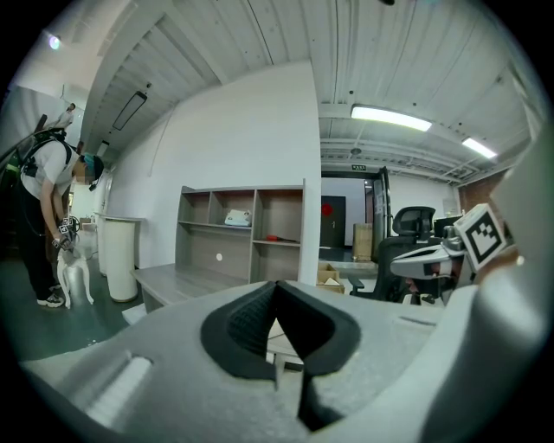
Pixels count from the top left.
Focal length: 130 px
<question>Tell me how far into the scene the surface at x=279, y=105 sits, measured from the camera. Use inches.</question>
<answer>approx. 32.9 inches</answer>
<question>In this picture, how far from the camera is the surface at x=287, y=212 (inches)?</question>
<answer>approx. 29.9 inches</answer>
<question>Distance between the surface at x=196, y=155 and the surface at x=167, y=179 please
Use inches.</question>
<answer>approx. 17.1 inches</answer>
<question>Pick the farther one: the surface at x=267, y=159 or the surface at x=204, y=280.</question>
<answer>the surface at x=267, y=159</answer>
<question>depth from camera for the surface at x=188, y=185
Use inches.</question>
<answer>approx. 38.3 inches</answer>
